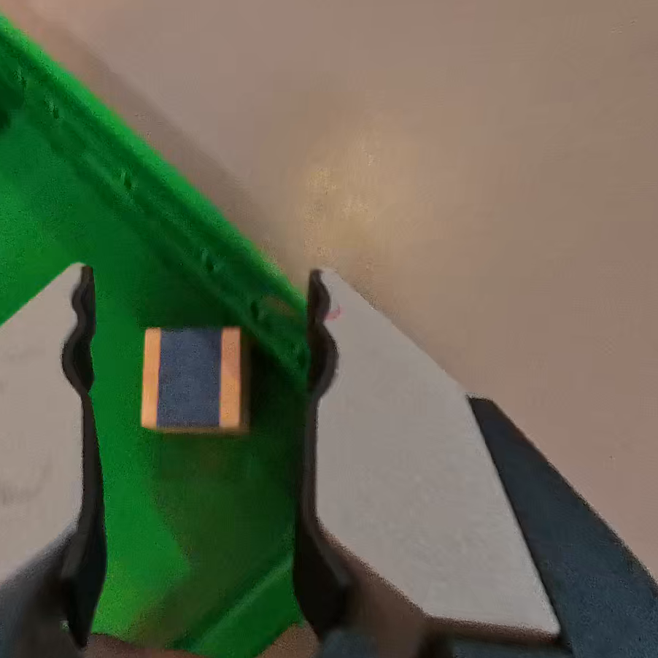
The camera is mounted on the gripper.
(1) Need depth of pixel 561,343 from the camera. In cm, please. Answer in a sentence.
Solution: The range from the camera to pixel 561,343 is 27.3cm.
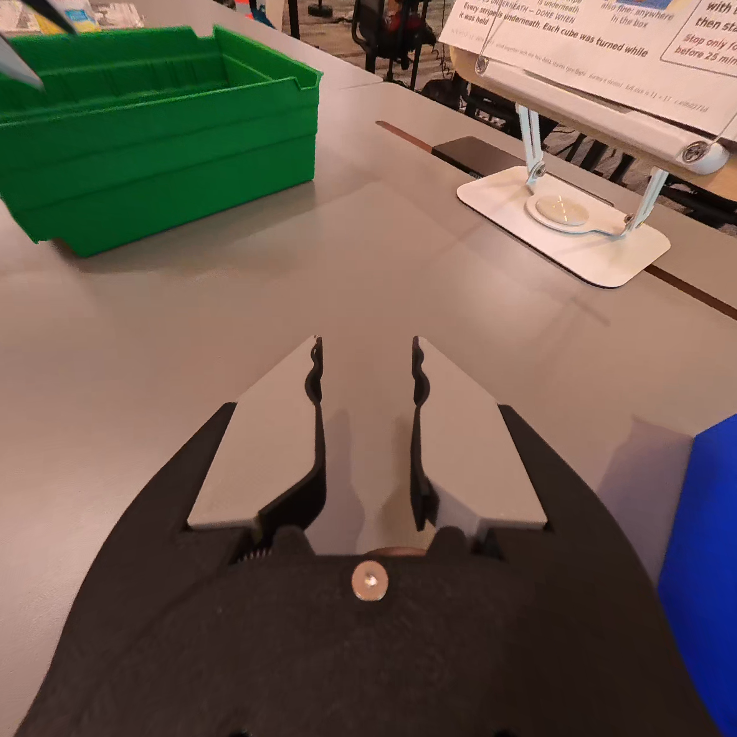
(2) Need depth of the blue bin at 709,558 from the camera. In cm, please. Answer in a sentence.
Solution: The range from the camera to the blue bin at 709,558 is 15.1cm.
